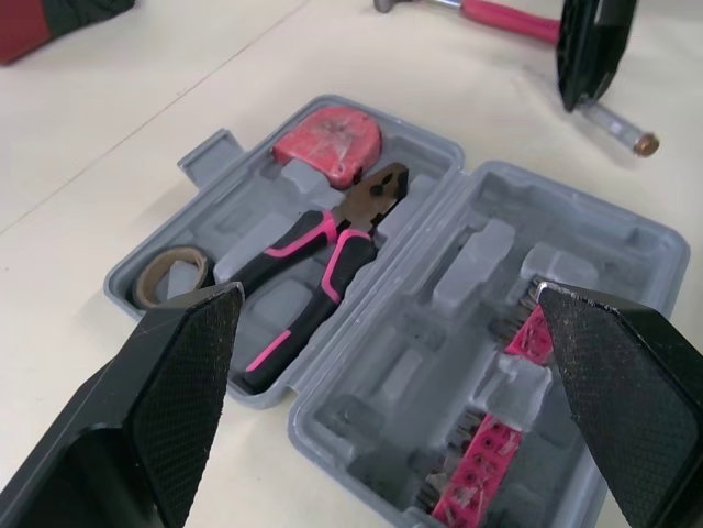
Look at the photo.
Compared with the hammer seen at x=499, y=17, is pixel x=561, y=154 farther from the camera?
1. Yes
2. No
2
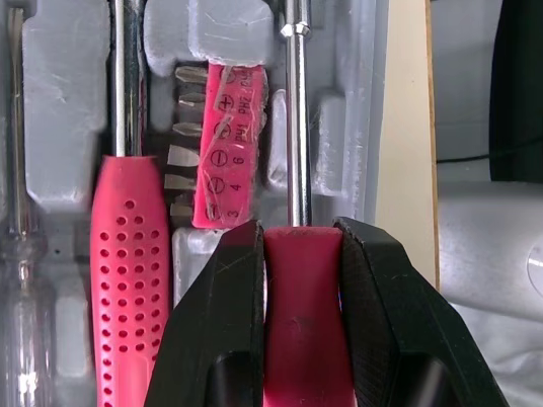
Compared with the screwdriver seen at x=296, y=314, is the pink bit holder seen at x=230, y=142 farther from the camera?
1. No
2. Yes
2
